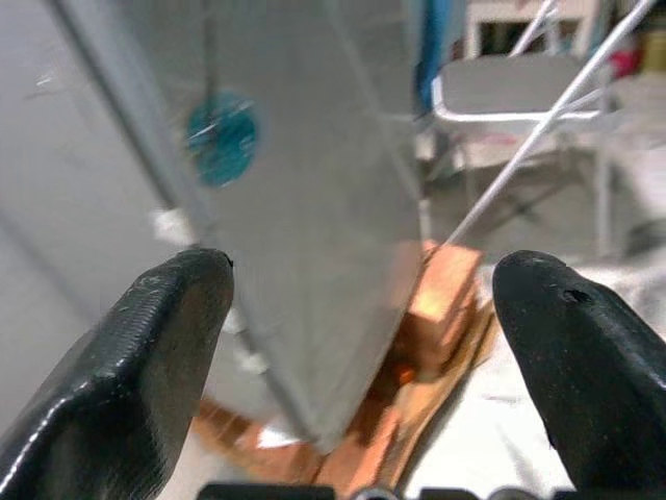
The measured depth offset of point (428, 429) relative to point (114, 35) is 23 inches.
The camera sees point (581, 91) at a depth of 33 inches.
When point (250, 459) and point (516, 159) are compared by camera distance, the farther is point (516, 159).
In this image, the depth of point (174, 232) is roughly 13 inches.
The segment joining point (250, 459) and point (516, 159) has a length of 32 inches.
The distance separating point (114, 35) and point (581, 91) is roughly 35 inches.
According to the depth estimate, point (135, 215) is 14 inches from the camera.
